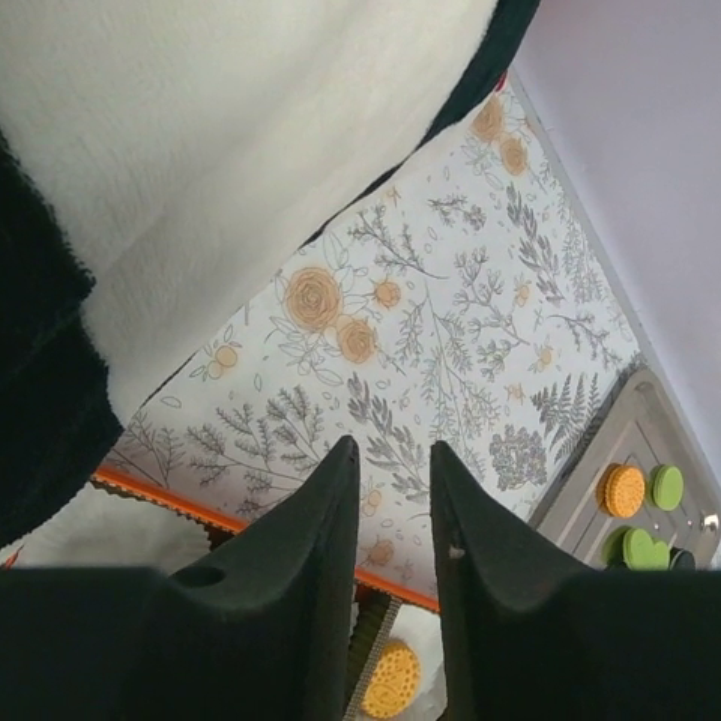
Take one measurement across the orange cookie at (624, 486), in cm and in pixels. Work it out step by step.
Actual size ≈ 4.6 cm
Opposite edges: (620, 517), (627, 466)
Size in pixels = √((627 - 620)² + (517 - 466)²) = 51 px
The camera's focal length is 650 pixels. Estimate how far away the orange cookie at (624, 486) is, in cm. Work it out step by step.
Depth = focal length · actual size / size in pixels = 650 · 4.6 / 51 = 58.6 cm
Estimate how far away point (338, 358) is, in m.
0.407
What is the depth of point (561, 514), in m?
0.549
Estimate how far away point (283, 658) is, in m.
0.059
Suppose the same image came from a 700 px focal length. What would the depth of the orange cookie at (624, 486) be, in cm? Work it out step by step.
Depth = focal length · actual size / size in pixels = 700 · 4.6 / 51 = 63.1 cm
